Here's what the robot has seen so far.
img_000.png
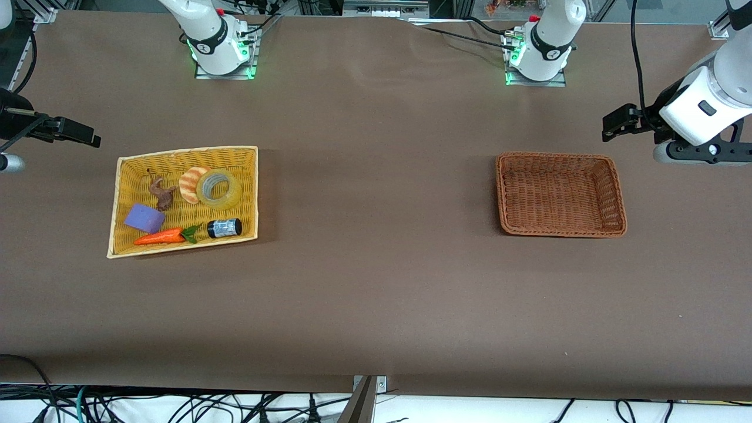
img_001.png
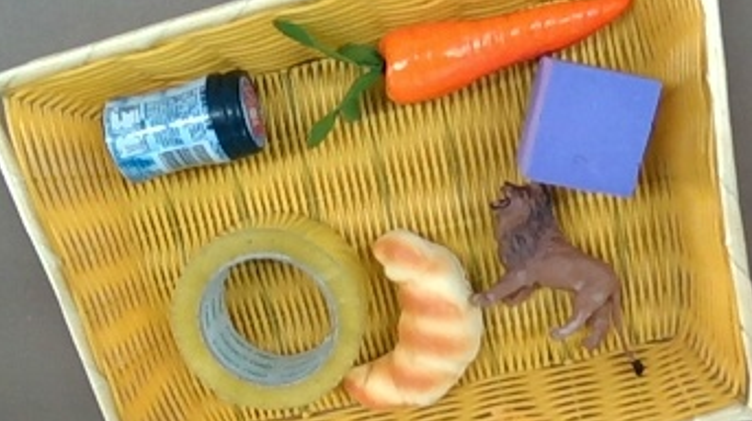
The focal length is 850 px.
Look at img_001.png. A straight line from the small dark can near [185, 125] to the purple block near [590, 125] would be twenty-two centimetres long.
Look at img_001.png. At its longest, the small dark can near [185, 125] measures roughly nine centimetres.
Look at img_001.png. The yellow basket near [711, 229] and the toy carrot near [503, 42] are fifteen centimetres apart.
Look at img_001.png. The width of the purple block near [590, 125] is six centimetres.
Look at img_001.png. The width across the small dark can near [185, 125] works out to four centimetres.
